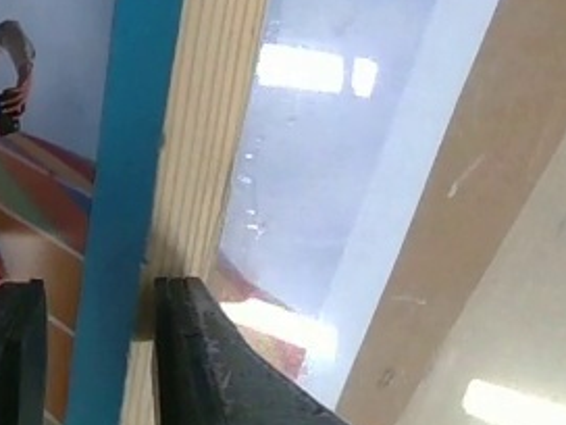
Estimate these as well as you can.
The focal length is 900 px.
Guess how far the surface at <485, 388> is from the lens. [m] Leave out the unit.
0.268

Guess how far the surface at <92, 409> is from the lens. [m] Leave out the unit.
0.156

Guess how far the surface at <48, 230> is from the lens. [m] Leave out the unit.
0.154

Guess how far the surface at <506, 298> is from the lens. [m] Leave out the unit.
0.252

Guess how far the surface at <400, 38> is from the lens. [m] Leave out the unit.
0.182

